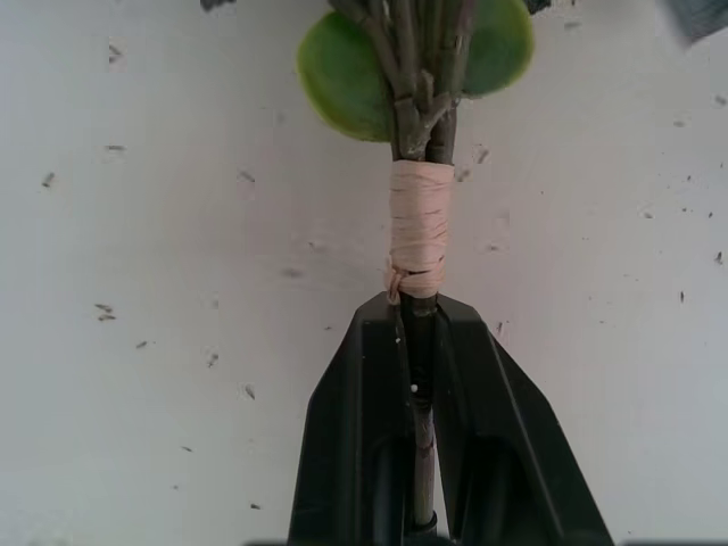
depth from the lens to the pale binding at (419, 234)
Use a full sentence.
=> The estimated depth of the pale binding at (419, 234) from the camera is 8.2 cm.
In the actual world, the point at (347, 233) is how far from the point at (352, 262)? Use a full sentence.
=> The point at (352, 262) lies at a distance from the point at (347, 233) of about 0.8 cm.
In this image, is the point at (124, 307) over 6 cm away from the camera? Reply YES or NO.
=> YES
